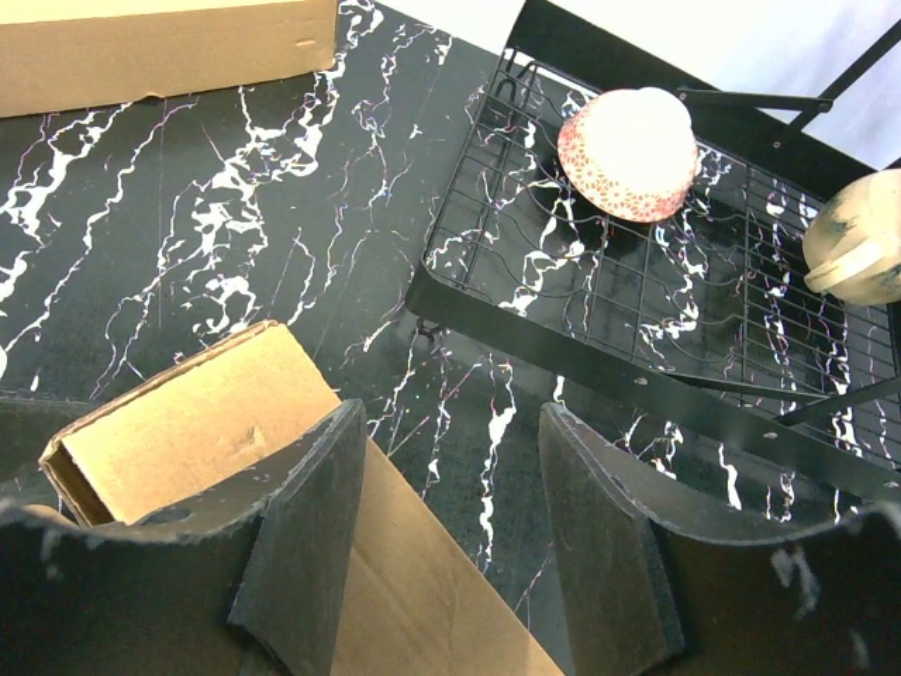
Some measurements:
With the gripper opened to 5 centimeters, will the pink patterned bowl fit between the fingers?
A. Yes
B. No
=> B
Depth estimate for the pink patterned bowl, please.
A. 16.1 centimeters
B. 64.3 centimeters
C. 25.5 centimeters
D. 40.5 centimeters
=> D
